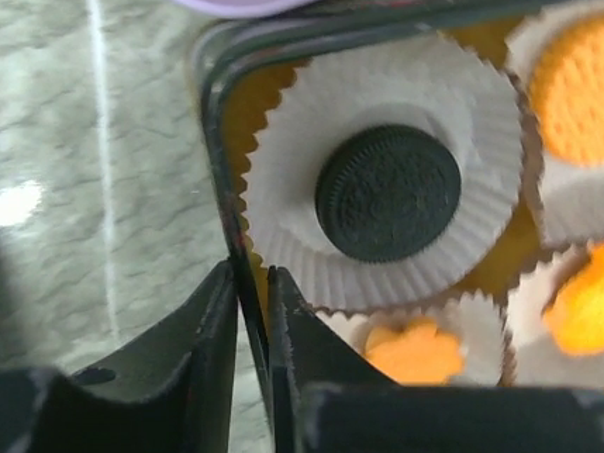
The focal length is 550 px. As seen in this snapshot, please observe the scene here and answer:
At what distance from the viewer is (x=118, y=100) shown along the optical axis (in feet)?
0.500

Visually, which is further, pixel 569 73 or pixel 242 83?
pixel 569 73

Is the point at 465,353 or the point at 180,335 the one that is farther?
the point at 465,353

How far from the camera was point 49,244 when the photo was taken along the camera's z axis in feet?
0.547

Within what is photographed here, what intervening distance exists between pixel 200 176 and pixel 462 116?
8.3 cm

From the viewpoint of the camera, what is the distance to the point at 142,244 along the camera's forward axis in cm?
17.5

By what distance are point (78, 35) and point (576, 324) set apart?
202 millimetres

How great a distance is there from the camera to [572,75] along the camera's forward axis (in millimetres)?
168

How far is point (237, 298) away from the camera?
0.480 ft

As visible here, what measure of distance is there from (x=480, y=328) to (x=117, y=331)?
0.133 meters

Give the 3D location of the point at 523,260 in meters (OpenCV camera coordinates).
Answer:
(0.081, 0.012, 0.205)

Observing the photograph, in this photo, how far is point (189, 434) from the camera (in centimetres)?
7.2

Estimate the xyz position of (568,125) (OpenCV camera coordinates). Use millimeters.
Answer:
(84, -32, 177)

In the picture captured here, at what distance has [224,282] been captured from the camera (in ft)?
0.419

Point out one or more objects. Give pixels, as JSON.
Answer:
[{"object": "tin", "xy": [210, 138]}]

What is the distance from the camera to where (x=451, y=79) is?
16.4cm

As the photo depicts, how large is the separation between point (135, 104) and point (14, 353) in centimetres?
9.6

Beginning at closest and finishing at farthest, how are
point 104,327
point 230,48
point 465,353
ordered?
point 230,48, point 104,327, point 465,353
